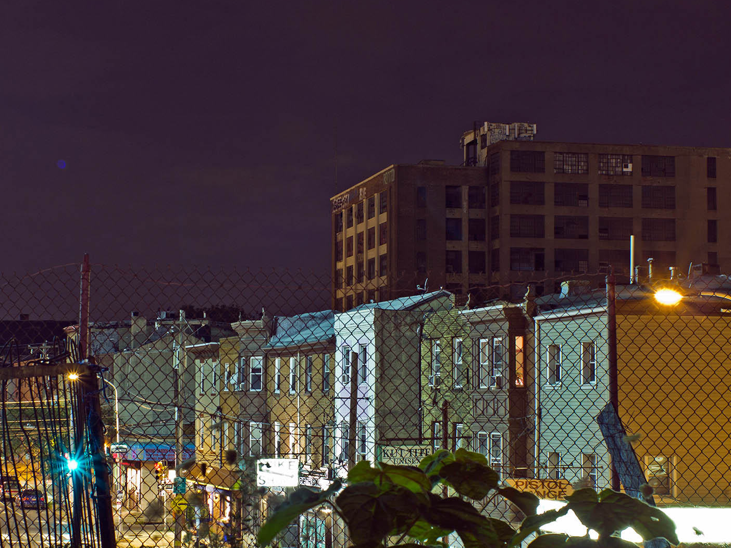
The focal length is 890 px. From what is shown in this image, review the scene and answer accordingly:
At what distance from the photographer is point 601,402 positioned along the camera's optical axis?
2689 centimetres

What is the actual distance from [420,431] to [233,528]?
74.8ft

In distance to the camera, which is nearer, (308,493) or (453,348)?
(308,493)

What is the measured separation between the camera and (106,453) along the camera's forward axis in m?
6.48

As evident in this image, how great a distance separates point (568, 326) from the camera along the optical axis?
2886cm

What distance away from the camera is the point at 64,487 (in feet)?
17.4

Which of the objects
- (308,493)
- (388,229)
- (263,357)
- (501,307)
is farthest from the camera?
(388,229)

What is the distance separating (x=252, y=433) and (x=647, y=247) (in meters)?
46.3

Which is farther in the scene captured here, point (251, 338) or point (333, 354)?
point (251, 338)

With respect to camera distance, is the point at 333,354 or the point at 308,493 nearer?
the point at 308,493

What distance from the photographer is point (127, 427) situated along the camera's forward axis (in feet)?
149

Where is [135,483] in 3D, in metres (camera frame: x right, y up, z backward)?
(-9.28, -8.47, -35.01)

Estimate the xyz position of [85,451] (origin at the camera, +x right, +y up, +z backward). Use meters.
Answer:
(-1.81, -1.15, -5.59)

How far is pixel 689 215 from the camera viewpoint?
239ft

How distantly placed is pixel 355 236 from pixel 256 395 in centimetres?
3898

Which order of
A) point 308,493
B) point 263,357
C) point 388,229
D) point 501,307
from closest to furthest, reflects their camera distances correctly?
1. point 308,493
2. point 501,307
3. point 263,357
4. point 388,229

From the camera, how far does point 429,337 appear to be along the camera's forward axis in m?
32.8

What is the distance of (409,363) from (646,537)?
1262 inches

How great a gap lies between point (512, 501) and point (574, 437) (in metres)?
27.7

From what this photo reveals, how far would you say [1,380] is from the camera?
4.73m

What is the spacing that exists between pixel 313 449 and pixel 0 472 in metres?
23.3

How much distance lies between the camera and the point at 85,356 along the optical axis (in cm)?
731

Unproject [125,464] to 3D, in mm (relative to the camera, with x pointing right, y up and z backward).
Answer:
(-3079, -2451, -11130)
